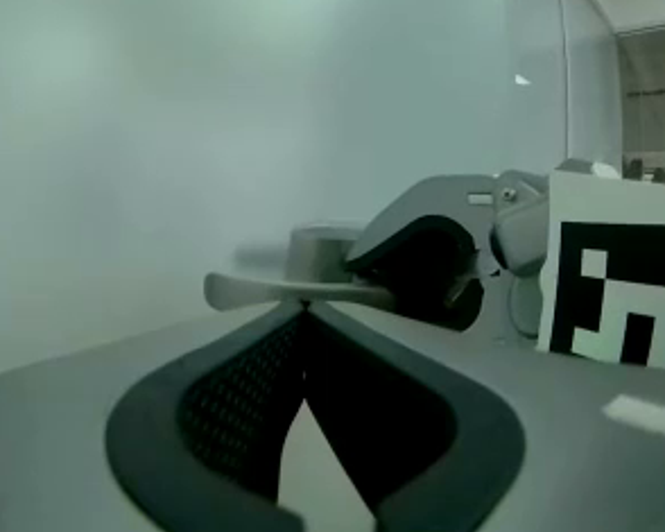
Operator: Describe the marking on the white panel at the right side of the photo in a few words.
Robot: black and white blocky squares
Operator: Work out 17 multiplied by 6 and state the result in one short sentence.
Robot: 17 multiplied by 6 is 102.
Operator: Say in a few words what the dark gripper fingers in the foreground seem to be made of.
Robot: rubber or flexible plastic
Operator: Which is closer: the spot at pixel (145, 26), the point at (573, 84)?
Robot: Pretty sure it's the spot at pixel (145, 26).
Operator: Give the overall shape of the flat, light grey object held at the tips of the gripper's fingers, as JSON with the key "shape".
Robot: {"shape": "long and thin with a rounded end"}
